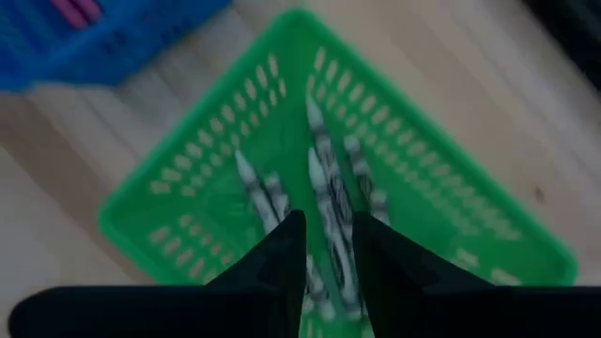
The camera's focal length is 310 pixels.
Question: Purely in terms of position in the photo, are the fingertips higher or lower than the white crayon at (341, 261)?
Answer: higher

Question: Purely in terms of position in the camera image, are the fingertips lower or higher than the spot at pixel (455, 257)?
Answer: higher

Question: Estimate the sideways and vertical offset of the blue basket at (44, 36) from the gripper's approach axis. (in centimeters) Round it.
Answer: left by 13 cm / up by 7 cm

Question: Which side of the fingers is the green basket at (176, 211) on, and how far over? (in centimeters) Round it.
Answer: left by 7 cm

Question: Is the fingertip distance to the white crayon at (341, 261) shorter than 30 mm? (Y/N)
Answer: N

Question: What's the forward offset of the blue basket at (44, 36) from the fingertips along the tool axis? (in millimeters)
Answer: around 63 mm

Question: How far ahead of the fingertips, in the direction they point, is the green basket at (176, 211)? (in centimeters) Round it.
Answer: around 3 cm

